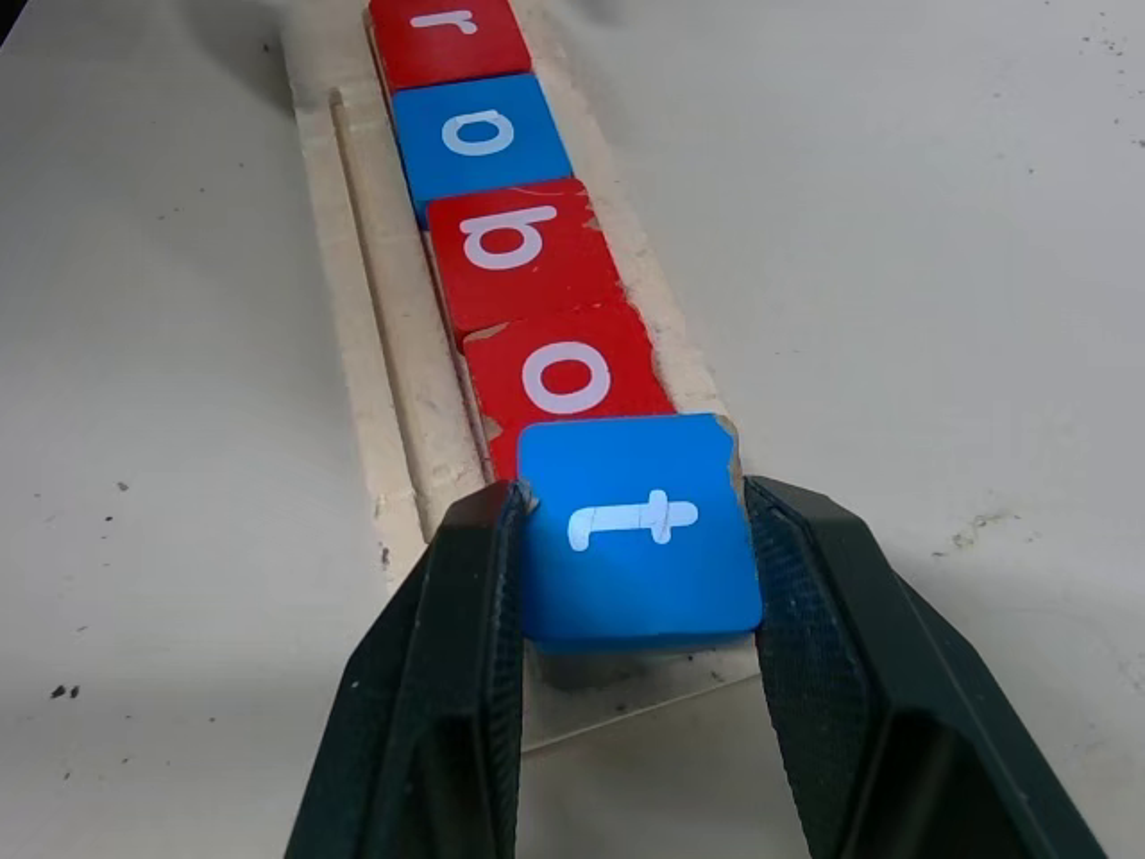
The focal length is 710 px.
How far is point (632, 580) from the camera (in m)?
0.087
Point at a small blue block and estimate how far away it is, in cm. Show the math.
Position in the image: (637, 535)
Endpoints: (631, 419), (644, 648)
Span in the image = √((644 − 631)² + (648 − 419)²) = 229 px
Physical span ≈ 3.0 cm
Distance from the camera = focal length × physical span / span in the image = 710 × 3.0 / 229 = 9.3 cm
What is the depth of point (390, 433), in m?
0.115
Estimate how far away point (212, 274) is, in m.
0.131
